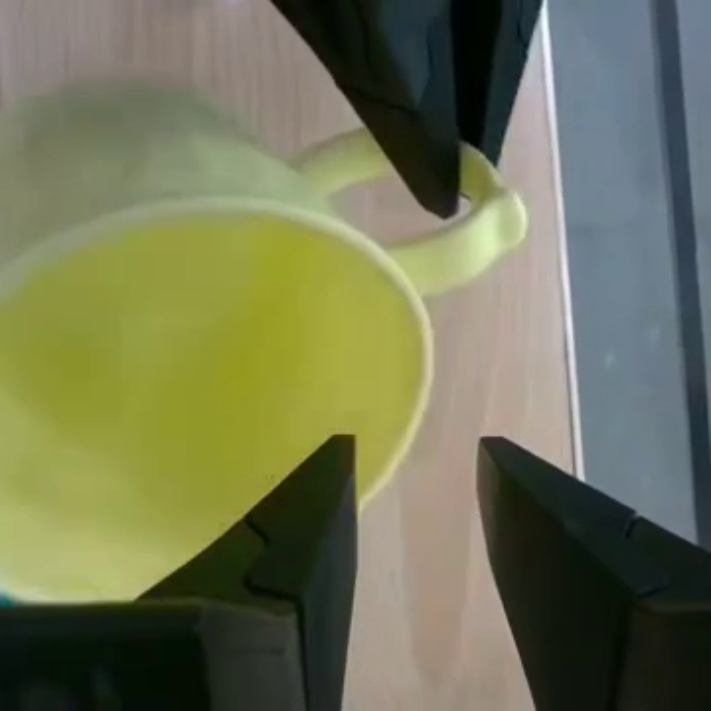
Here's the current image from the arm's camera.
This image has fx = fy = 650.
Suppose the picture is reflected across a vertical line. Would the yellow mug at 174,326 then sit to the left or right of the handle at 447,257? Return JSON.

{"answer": "right"}

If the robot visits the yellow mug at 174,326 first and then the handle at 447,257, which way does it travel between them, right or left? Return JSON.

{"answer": "right"}

